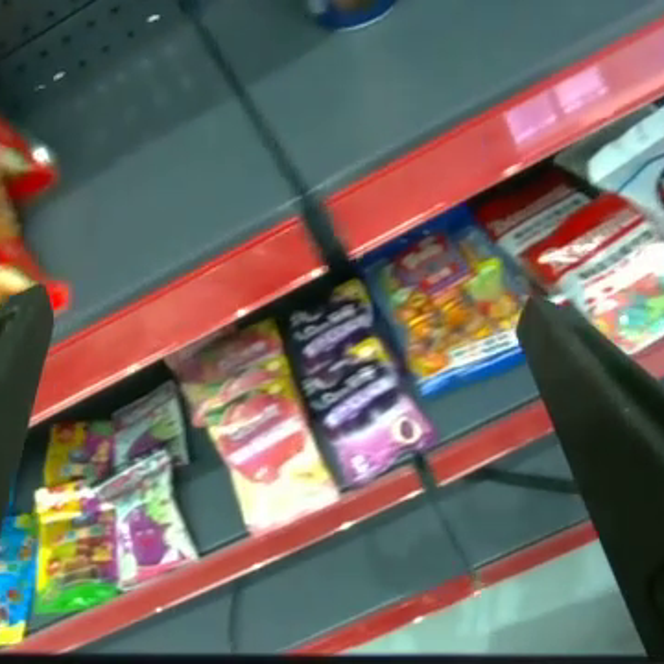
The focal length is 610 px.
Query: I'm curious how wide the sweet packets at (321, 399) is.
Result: ~12.0 cm
